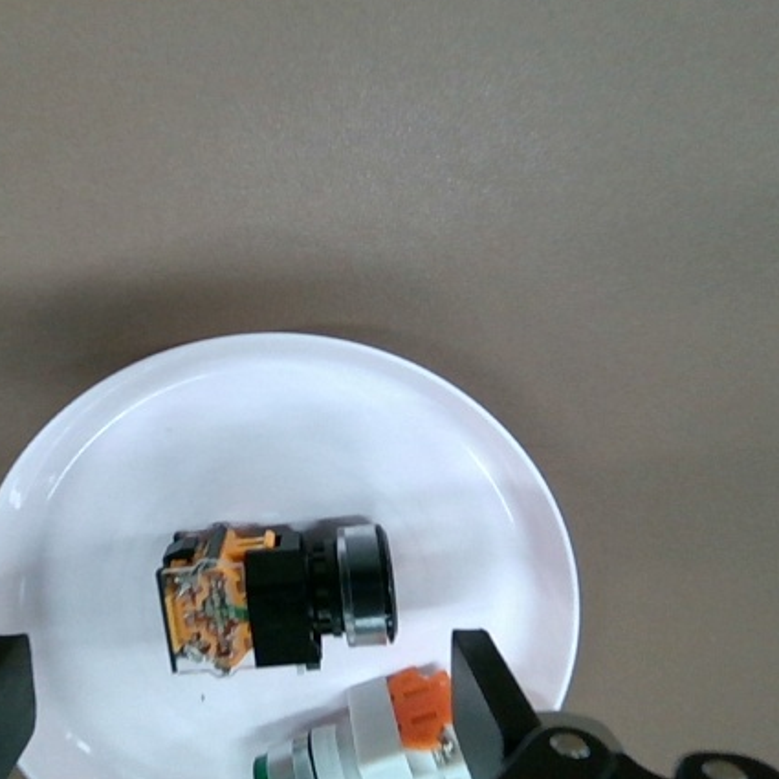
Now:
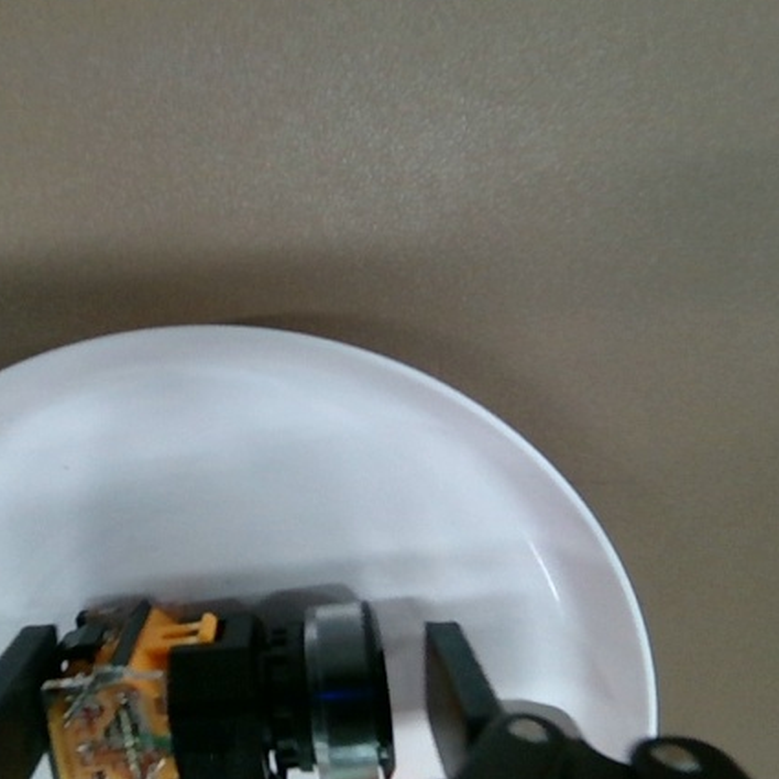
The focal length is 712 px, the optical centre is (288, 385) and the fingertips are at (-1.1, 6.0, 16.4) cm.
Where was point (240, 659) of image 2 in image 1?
[292, 558]
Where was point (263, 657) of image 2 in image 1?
[307, 559]
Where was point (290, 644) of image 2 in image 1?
[327, 550]
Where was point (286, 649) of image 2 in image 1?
[324, 553]
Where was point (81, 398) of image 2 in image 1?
[179, 384]
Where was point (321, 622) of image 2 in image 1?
[348, 537]
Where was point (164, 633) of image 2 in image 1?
[239, 543]
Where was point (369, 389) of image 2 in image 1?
[383, 377]
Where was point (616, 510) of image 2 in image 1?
[557, 467]
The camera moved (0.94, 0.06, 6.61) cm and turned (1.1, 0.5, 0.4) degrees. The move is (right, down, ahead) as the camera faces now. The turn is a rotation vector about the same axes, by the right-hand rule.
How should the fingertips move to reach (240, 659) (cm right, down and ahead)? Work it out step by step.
In image 1: (292, 558)
Lens distortion: small
Corrected for the turn = (292, 558) rotated by (-1.1, -0.5, -0.4) degrees = (287, 573)
Shift in y = 573 − 659 = -86 px
Pixels from centre = 573 − 385 = 188 px
Depth = (focal length × move down − pixels from centre × move ahead) ÷ shift = (712 × 0.06 − 188 × 6.61) ÷ (-86) = (42.72 − 1242.68) ÷ (-86) = -1199.96 ÷ (-86) = 14.0 cm
Right of the camera = (x − centre x) × depth ÷ focal length = (240 − 288) × 14.0 ÷ 712 = -0.9 cm
Down from the camera = (y − centre y) × depth ÷ focal length = (659 − 385) × 14.0 ÷ 712 = 5.4 cm
Offset = (right, down, depth) − fingertips = (-0.9, 5.4, 14.0) − (-1.1, 6.0, 16.4) = (0.2, -0.6, -2.4) cm
Between the fingers? yes
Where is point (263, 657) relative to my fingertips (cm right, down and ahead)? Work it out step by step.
In image 1: (307, 559)
Lens distortion: small
Corrected for the turn = (307, 559) rotated by (-1.1, -0.5, -0.4) degrees = (302, 573)
Shift in y = 573 − 657 = -84 px
Pixels from centre = 573 − 385 = 188 px
Depth = (focal length × move down − pixels from centre × move ahead) ÷ shift = (712 × 0.06 − 188 × 6.61) ÷ (-84) = (42.72 − 1242.68) ÷ (-84) = -1199.96 ÷ (-84) = 14.3 cm
Right of the camera = (x − centre x) × depth ÷ focal length = (263 − 288) × 14.3 ÷ 712 = -0.5 cm
Down from the camera = (y − centre y) × depth ÷ focal length = (657 − 385) × 14.3 ÷ 712 = 5.5 cm
Offset = (right, down, depth) − fingertips = (-0.5, 5.5, 14.3) − (-1.1, 6.0, 16.4) = (0.6, -0.5, -2.1) cm
Between the fingers? yes
